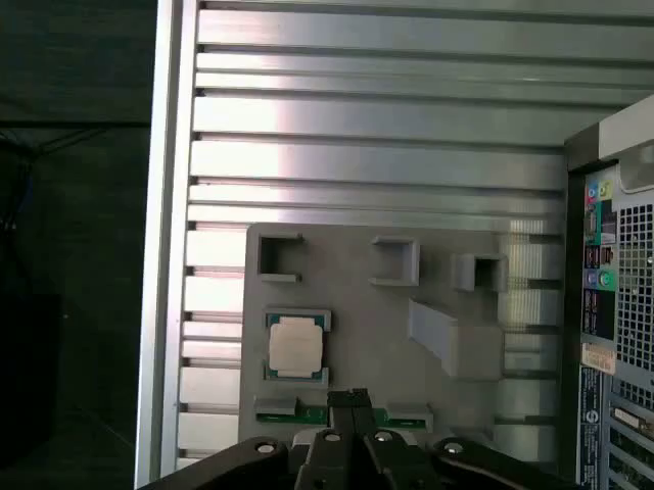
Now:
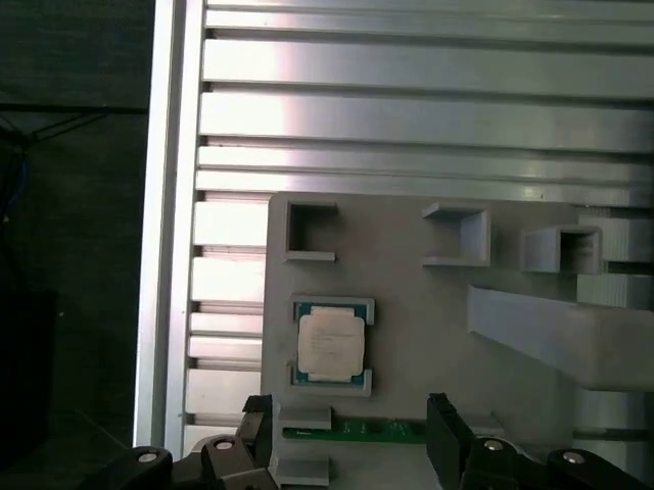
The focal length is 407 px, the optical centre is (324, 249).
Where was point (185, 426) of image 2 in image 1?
[179, 413]
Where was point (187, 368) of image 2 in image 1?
[181, 366]
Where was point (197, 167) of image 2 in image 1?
[189, 203]
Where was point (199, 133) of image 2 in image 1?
[190, 174]
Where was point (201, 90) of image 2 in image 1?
[192, 139]
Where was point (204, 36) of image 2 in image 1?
[194, 94]
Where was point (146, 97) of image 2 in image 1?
[146, 110]
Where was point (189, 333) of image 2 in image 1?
[182, 338]
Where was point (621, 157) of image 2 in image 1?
[539, 193]
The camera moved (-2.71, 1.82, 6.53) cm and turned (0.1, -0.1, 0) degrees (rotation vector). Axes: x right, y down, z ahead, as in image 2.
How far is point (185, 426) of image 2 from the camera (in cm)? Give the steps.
Match in image 1: (179, 413)
Lens distortion: small
Without the rotation = (179, 413) rotated by (-0.1, 0.1, 0) degrees = (180, 414)
Shift in y = 414 − 426 = -12 px
Pixels from centre = 414 − 249 = 165 px
Depth = (focal length × move down − pixels from centre × move ahead) ÷ shift = (407 × 1.82 − 165 × 6.53) ÷ (-12) = (740.74 − 1077.45) ÷ (-12) = -336.71 ÷ (-12) = 28.1 cm
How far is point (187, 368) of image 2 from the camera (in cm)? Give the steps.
Match in image 1: (181, 366)
Lens distortion: small
Without the rotation = (181, 366) rotated by (-0.1, 0.1, 0) degrees = (182, 367)
Shift in x = 182 − 187 = -5 px, too small to triangulate
Depth by eye ≈ 28.9 cm
